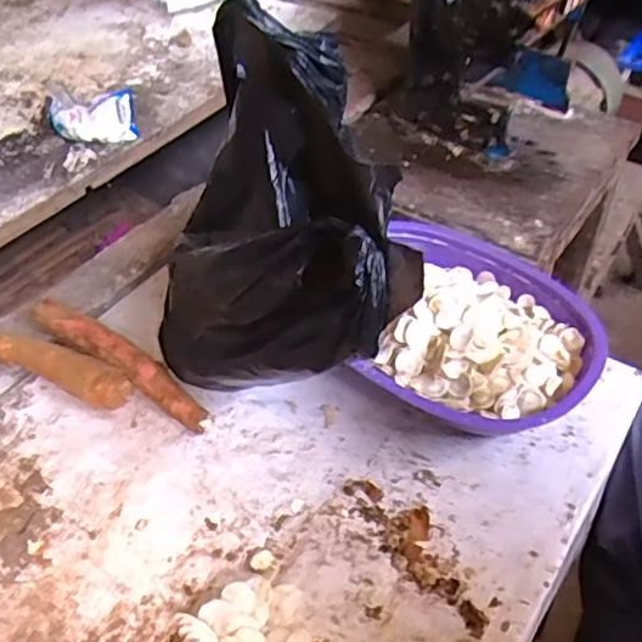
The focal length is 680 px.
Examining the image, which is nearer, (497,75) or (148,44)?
(497,75)

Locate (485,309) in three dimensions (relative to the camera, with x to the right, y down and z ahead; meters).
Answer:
(0.159, -0.011, 0.660)

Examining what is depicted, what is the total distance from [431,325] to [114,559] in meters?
0.350

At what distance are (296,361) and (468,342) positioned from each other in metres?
0.172

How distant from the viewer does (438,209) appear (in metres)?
0.862

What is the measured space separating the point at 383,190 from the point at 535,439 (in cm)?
28.5

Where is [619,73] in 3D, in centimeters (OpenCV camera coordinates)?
(53.1, -44.0, 121.2)

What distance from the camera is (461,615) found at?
532mm

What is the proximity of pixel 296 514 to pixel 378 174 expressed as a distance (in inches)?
11.86

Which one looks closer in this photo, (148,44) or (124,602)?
(124,602)

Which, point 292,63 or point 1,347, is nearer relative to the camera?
point 292,63

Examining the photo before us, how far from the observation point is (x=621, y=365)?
2.256ft

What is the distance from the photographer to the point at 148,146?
3.293ft

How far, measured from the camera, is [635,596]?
2.048ft

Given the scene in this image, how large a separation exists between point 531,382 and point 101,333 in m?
0.435

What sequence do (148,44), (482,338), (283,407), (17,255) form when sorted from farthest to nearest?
(17,255)
(148,44)
(283,407)
(482,338)

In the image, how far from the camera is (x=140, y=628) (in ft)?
1.790

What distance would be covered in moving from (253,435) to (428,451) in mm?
169

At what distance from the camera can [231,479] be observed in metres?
0.635

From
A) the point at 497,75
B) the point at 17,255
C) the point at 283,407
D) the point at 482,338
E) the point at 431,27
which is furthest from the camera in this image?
the point at 17,255

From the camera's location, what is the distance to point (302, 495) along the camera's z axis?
61.8 cm

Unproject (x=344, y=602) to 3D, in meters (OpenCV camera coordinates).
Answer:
(0.019, 0.224, 0.545)

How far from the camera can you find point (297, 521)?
1.965 ft
